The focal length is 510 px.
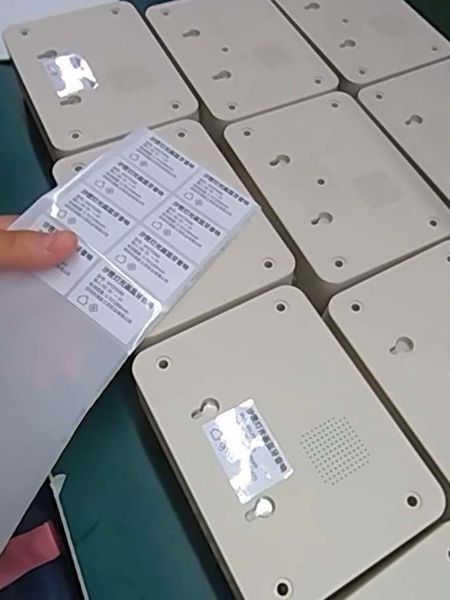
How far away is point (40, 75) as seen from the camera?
1.197 feet

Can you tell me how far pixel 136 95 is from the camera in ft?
1.16

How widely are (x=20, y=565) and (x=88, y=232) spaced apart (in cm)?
30.8

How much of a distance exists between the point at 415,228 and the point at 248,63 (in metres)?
0.18

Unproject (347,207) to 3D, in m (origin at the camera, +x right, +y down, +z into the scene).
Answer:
(0.076, -0.058, 0.316)

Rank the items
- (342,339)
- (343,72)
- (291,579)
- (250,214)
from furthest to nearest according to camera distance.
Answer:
(343,72) > (250,214) > (342,339) > (291,579)

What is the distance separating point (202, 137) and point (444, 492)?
0.25 metres

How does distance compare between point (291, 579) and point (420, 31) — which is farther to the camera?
point (420, 31)

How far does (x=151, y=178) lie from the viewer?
309mm

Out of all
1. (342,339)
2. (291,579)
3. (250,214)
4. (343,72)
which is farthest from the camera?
(343,72)

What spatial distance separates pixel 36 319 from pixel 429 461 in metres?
0.21

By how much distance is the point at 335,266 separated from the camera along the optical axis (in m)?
0.29

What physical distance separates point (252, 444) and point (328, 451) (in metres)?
0.04

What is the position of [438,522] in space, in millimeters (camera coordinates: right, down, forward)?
(98, 102, 230)

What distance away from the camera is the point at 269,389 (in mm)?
260

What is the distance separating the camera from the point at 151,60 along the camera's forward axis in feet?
1.23

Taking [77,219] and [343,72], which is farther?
[343,72]

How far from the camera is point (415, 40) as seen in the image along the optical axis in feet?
1.30

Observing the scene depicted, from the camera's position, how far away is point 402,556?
0.22 metres

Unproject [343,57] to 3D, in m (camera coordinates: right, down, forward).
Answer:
(0.089, -0.182, 0.381)

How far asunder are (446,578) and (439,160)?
0.805 ft

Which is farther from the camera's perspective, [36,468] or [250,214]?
[250,214]

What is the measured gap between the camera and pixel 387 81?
368mm
